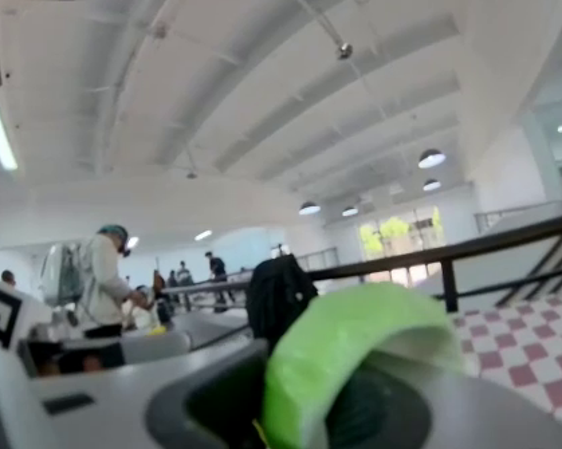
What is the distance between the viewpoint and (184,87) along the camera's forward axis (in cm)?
249.9

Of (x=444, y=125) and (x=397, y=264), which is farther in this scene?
(x=444, y=125)

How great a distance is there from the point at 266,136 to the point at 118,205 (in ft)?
10.992

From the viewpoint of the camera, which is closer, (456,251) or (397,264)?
(456,251)

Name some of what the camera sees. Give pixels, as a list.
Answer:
- vegetable (344, 355)

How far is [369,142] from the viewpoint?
477.2 cm

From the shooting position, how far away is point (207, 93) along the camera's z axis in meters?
2.754

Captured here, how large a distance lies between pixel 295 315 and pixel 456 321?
0.695m

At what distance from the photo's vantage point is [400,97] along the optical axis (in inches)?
134.30

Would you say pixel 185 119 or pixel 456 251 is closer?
pixel 456 251

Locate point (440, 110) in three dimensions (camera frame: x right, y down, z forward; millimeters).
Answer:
(3550, -2669, 3570)

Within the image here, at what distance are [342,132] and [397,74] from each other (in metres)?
1.813

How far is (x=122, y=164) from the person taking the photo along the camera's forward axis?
344.5cm

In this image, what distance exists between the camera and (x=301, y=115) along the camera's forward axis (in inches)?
141.89

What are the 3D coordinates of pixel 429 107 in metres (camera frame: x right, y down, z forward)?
(3.157, -2.594, 3.486)

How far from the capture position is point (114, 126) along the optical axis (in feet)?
7.656

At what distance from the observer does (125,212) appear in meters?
3.623

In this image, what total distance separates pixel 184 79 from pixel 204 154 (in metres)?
2.029
